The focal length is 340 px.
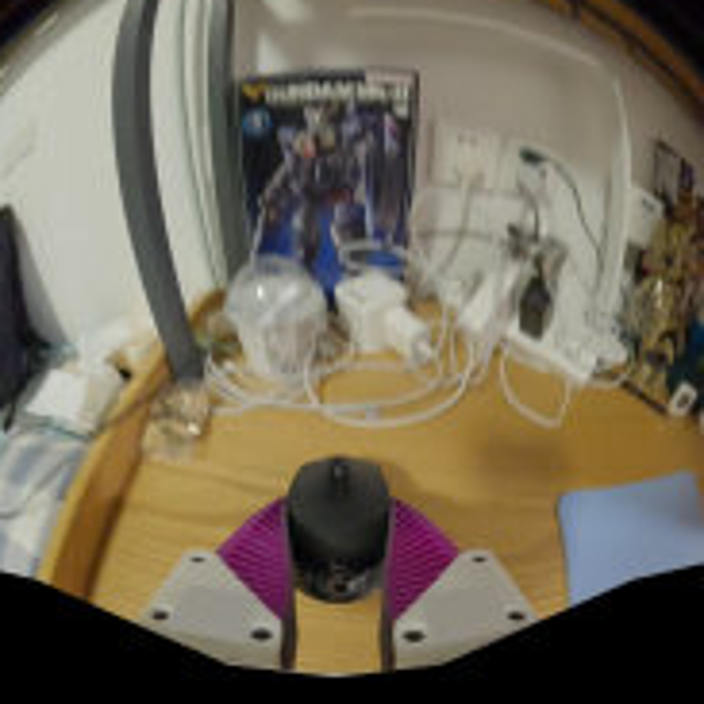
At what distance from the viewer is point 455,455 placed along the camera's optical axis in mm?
271

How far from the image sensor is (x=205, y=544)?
202mm

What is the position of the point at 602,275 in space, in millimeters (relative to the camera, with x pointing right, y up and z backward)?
(373, 120, -385)

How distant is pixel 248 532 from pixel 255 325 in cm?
20.4

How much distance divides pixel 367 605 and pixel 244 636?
0.16m

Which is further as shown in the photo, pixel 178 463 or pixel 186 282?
pixel 186 282

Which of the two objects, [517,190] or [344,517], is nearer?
[344,517]

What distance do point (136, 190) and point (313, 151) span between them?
187 millimetres

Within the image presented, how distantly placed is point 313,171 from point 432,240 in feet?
0.65

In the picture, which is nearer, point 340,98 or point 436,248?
point 340,98

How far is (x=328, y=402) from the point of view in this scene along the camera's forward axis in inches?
12.61

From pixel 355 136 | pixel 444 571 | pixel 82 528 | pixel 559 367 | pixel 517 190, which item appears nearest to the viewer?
pixel 444 571

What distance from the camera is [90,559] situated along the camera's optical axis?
0.16 meters

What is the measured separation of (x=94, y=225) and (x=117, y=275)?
11.4 centimetres

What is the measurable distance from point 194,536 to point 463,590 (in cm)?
21.1

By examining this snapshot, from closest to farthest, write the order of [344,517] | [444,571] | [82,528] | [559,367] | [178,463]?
[444,571]
[344,517]
[82,528]
[178,463]
[559,367]

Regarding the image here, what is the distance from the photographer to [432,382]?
1.106 ft

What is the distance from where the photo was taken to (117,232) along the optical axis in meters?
0.46

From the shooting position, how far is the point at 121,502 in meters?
0.22

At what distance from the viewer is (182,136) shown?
329 millimetres

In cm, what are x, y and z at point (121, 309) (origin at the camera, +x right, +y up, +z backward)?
(-46.5, 9.4, -56.2)

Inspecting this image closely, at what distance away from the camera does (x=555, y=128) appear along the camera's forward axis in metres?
0.30

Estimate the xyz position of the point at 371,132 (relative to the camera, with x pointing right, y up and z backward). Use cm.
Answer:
(2.2, 22.6, -29.2)
